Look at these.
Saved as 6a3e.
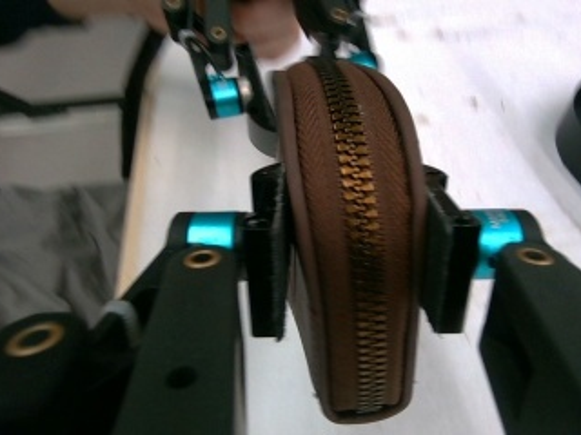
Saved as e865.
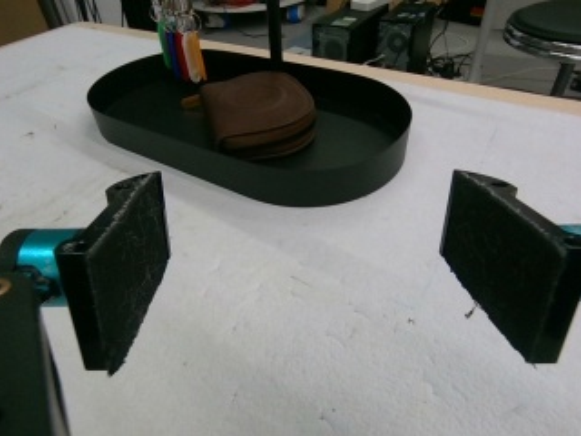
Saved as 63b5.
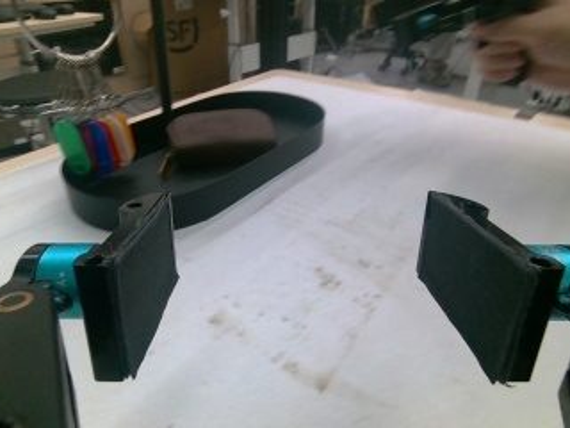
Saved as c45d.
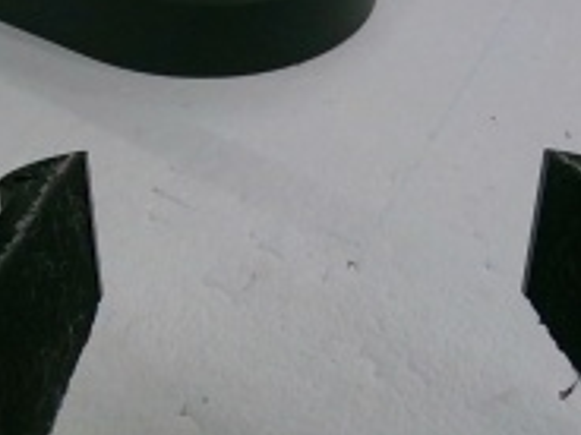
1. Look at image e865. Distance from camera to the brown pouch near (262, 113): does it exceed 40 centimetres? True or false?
False
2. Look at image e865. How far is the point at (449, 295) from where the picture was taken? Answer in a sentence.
By my estimate, the point at (449, 295) is 20.5 centimetres from the camera.
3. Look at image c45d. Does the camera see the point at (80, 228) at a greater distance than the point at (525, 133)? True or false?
False
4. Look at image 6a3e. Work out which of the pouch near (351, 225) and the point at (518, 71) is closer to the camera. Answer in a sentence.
Between the pouch near (351, 225) and the point at (518, 71), the one more in the foreground is the pouch near (351, 225).
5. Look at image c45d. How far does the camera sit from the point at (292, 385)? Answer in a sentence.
Measured from the camera, the point at (292, 385) is 16.8 centimetres away.
